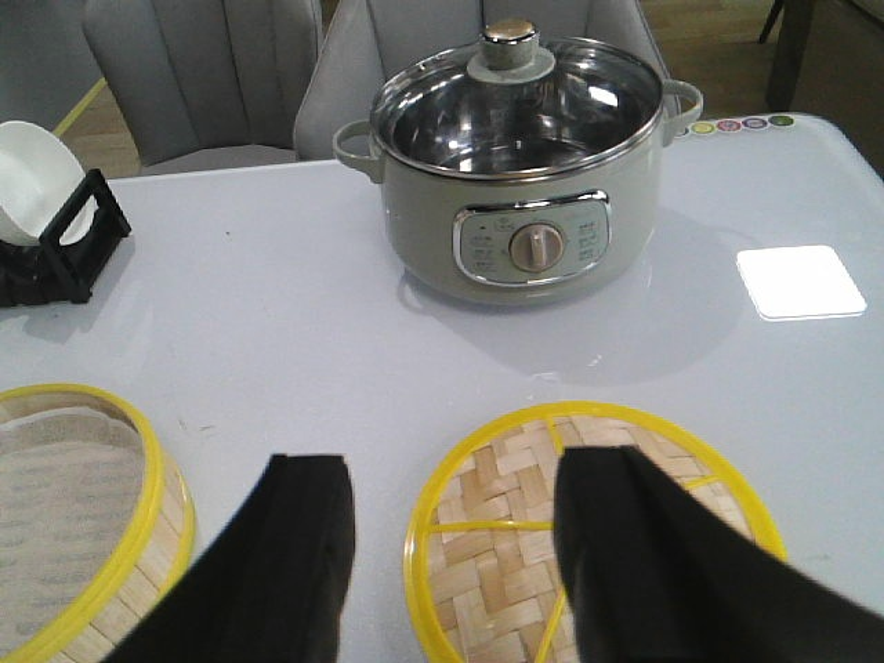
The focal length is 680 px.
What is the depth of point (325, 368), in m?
0.562
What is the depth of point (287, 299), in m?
0.632
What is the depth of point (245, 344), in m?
0.593
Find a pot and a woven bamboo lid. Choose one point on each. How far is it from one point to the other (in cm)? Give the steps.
Pot: at (477, 194), depth ≈ 49.2 cm
Woven bamboo lid: at (484, 587), depth ≈ 38.4 cm
Gap across the image ≈ 24.1 cm
Depth gap = 49.2 - 38.4 = 10.8 cm
Total distance = √(gap across the image² + depth gap²) = √(24.1² + 10.8²) = 26.4 cm
